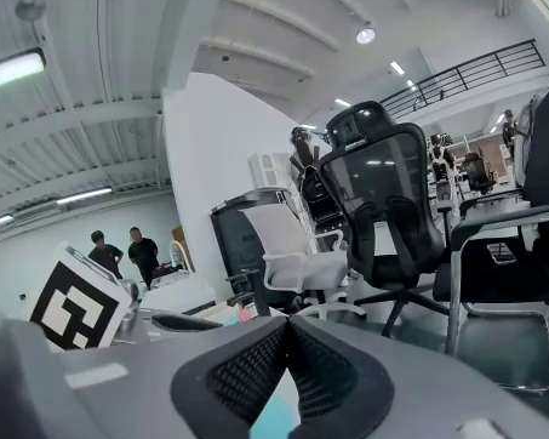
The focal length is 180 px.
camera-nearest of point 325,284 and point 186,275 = point 325,284
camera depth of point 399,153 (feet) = 1.9
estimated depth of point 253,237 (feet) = 4.3
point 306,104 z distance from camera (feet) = 19.1
